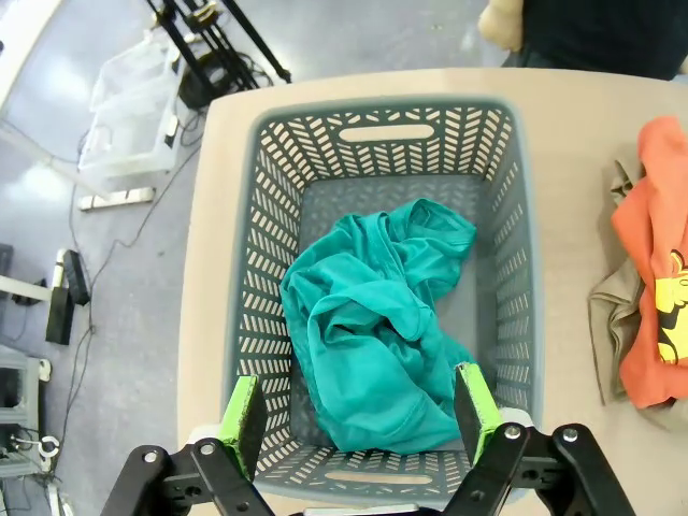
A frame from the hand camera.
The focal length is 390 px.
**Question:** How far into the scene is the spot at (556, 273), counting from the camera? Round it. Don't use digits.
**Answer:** thirty-five centimetres

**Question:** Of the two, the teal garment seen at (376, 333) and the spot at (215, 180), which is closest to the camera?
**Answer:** the teal garment seen at (376, 333)

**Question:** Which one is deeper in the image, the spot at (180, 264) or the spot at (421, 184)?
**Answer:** the spot at (180, 264)

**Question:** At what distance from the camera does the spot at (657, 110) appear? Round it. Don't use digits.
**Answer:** thirty-six centimetres

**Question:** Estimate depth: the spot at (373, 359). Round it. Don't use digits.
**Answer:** twenty-eight centimetres

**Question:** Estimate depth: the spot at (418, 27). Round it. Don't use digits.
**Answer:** one hundred forty-eight centimetres

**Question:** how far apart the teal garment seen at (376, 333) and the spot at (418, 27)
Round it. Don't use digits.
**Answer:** one hundred sixty-two centimetres

